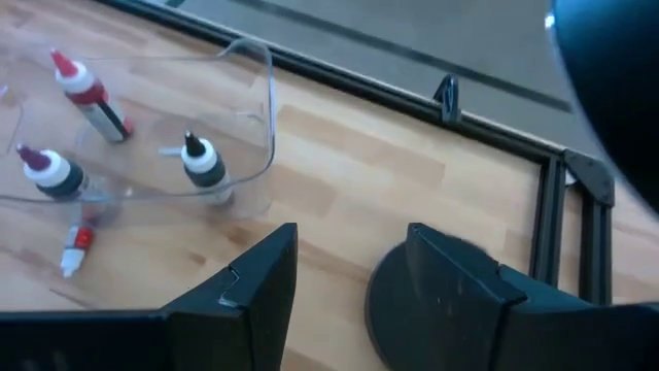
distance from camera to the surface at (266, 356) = 0.071 metres
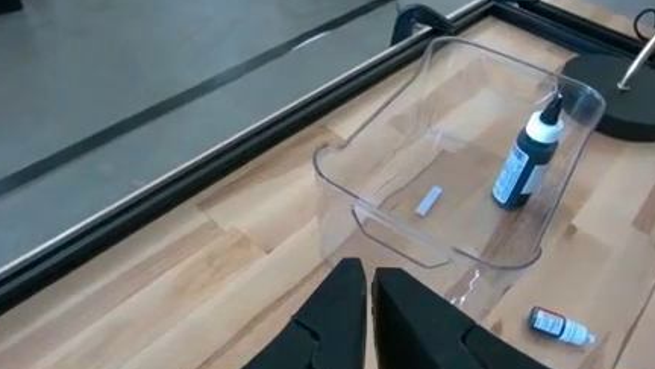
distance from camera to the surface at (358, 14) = 2.446 metres
